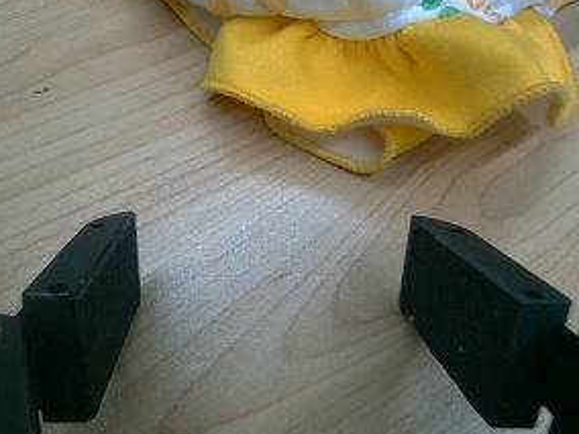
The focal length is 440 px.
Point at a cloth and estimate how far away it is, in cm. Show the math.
Position in the image: (367, 74)
Endpoints: (208, 74), (571, 74)
Size in pixels = 571 − 208 = 363 px
True size ≈ 10.5 cm
Depth = focal length × true size ÷ size in pixels = 440 × 10.5 ÷ 363 = 12.7 cm
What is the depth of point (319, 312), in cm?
10.7
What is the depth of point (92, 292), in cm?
6.8
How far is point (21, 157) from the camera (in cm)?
12.7
